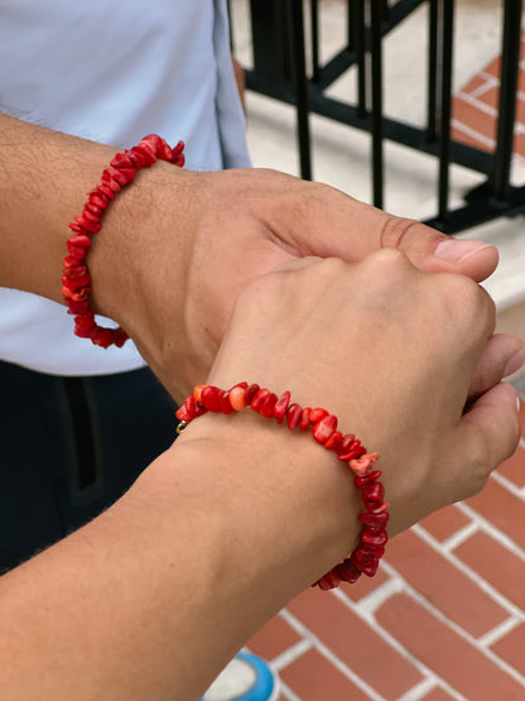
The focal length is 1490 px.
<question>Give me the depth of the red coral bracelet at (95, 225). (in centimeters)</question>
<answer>47.6 centimeters</answer>
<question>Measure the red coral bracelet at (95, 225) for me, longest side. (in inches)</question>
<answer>2.7 inches</answer>
